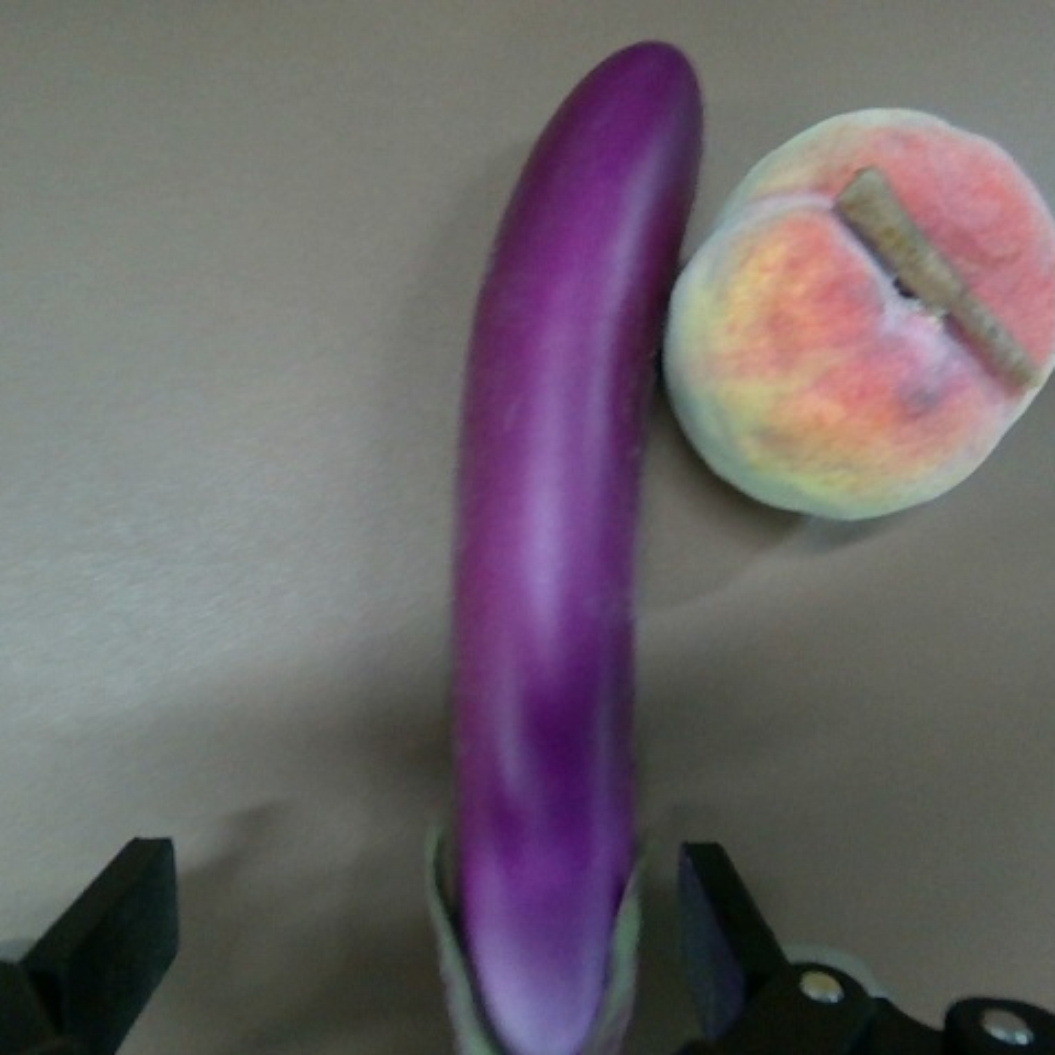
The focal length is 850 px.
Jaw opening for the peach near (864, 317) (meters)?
Probably around 0.062 m.

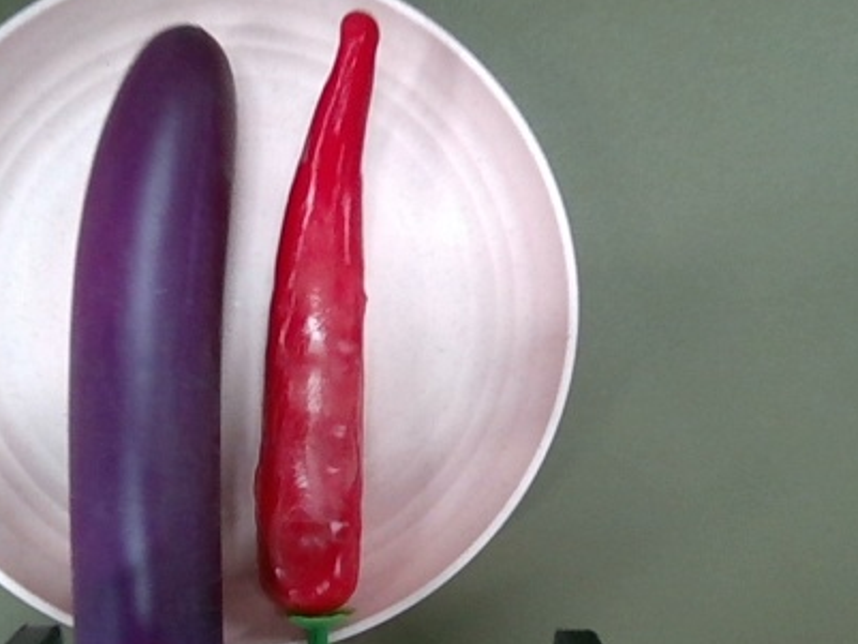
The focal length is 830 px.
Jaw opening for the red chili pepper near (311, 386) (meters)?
Probably around 0.026 m.

